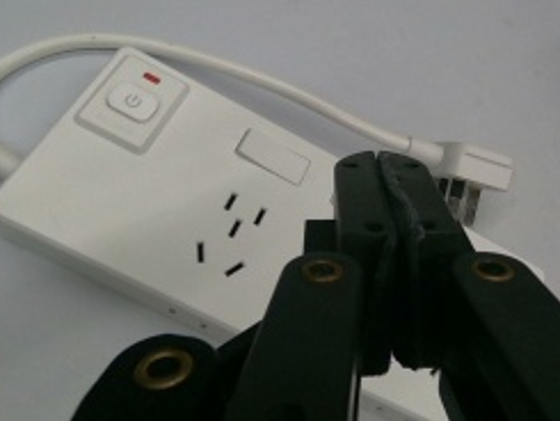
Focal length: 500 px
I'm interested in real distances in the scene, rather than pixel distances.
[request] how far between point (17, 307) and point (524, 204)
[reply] In the real scene, point (17, 307) and point (524, 204) are separated by 24.4 centimeters, point to point.
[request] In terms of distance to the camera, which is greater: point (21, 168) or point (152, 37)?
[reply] As for point (21, 168) and point (152, 37), the farther away is point (152, 37).
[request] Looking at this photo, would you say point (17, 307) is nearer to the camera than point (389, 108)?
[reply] Yep
